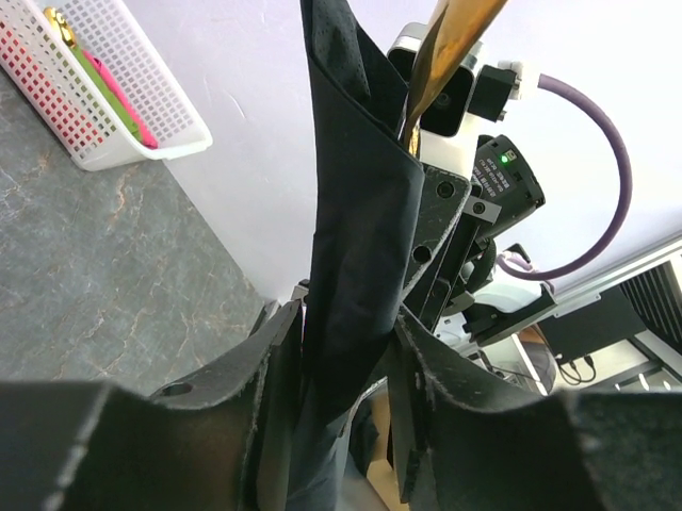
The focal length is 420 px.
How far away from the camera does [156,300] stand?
0.555 meters

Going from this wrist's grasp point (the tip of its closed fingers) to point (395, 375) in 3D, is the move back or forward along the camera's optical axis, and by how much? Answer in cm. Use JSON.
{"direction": "back", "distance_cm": 2.6}

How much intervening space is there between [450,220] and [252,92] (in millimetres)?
666

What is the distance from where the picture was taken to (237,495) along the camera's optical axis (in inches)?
2.78

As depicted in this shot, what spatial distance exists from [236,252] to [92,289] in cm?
39.2

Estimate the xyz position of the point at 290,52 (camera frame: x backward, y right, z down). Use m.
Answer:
(-0.727, -0.100, -0.358)

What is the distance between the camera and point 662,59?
0.685 m

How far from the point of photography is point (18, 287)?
0.390m

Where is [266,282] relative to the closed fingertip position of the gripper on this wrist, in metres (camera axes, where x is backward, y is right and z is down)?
(-0.729, -0.167, 0.036)

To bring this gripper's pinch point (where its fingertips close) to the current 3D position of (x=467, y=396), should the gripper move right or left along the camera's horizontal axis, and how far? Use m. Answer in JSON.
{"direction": "right", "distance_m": 0.021}

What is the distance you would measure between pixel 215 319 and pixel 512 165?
0.528 m

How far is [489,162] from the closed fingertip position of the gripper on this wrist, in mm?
169

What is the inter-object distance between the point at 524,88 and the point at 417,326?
14.6cm

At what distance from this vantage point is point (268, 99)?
754mm

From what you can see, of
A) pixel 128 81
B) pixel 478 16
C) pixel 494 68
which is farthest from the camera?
pixel 128 81

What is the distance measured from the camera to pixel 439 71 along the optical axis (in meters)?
0.092

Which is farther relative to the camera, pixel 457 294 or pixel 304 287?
pixel 457 294

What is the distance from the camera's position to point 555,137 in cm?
75.8

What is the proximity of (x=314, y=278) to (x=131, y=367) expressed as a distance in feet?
1.407

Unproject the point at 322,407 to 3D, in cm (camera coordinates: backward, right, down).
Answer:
(-13.4, -0.8, 4.8)

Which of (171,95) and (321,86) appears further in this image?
(171,95)

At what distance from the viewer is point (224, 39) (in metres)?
0.723

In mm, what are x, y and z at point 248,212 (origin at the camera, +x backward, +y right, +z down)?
(-825, -194, -88)

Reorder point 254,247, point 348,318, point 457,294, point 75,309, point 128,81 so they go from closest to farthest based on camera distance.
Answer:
point 348,318
point 457,294
point 75,309
point 128,81
point 254,247

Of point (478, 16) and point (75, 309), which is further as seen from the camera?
point (75, 309)

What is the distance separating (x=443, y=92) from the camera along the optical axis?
7.72 inches
